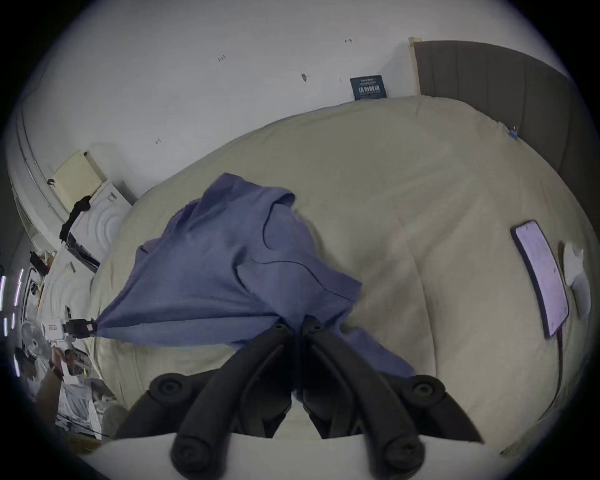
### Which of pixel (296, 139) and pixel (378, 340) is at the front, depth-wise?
pixel (378, 340)

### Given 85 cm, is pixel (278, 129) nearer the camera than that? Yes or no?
yes

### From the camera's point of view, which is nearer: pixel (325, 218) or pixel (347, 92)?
pixel (325, 218)

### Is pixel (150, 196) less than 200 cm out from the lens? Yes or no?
yes

